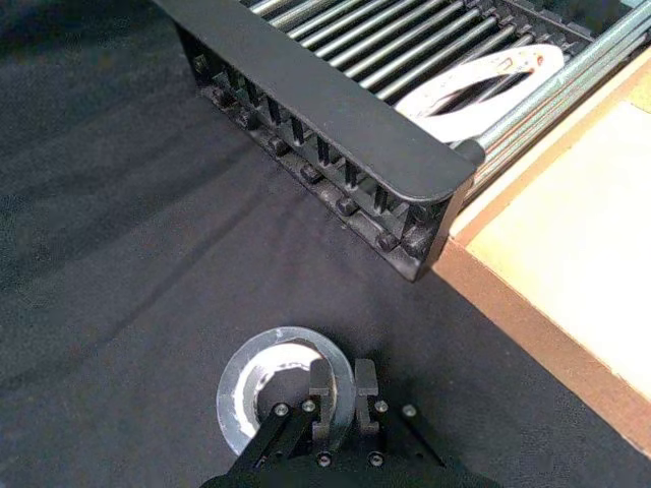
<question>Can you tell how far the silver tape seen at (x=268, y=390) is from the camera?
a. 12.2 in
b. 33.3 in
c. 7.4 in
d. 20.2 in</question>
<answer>c</answer>
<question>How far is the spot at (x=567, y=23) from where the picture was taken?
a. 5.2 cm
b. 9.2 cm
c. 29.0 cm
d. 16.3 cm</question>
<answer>c</answer>
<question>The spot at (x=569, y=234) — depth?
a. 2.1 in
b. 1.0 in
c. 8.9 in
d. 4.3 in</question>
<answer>c</answer>
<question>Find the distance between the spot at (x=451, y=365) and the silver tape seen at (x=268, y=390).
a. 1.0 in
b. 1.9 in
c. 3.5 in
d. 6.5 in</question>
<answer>c</answer>
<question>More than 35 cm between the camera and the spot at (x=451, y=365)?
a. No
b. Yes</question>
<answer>a</answer>
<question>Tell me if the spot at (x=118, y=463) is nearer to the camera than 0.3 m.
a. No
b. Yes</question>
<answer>b</answer>
